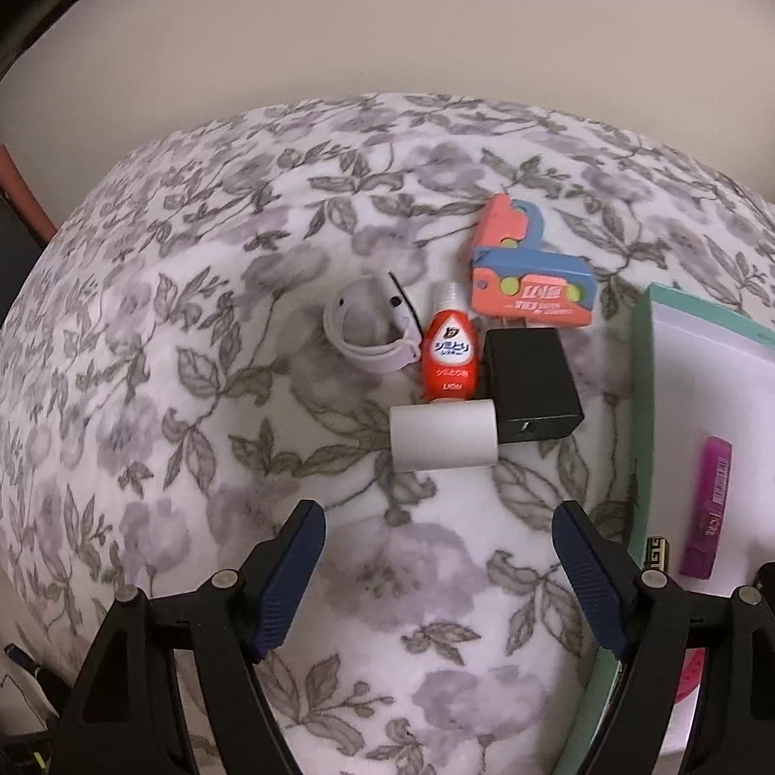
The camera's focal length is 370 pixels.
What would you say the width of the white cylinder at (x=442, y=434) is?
27mm.
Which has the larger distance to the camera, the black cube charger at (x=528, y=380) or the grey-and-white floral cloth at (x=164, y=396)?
The grey-and-white floral cloth.
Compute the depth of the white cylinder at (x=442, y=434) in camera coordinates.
143mm.
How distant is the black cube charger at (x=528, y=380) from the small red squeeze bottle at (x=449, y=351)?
42mm.
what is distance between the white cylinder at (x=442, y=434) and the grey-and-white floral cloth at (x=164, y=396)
194mm.
